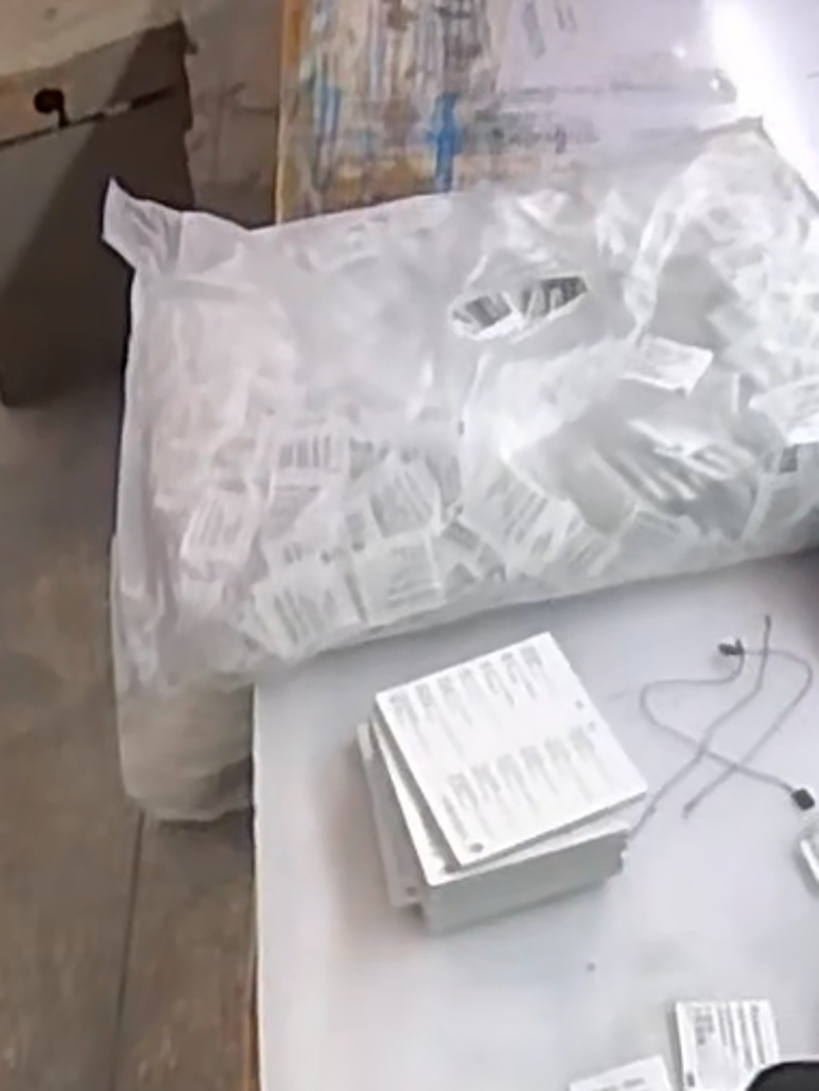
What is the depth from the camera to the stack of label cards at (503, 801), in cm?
64.8
